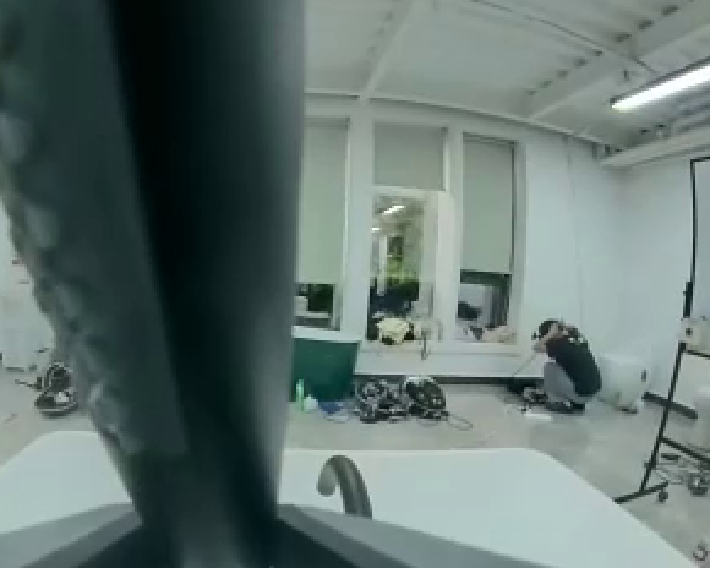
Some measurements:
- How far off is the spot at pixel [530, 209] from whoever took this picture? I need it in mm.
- 3868 mm
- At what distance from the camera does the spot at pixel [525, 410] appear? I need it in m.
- 3.08 m
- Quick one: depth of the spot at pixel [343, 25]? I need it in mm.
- 2524 mm
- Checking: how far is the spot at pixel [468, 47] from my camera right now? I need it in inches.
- 110 in
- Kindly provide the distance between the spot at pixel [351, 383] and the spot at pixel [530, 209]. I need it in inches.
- 100 in
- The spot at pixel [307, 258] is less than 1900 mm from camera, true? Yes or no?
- no
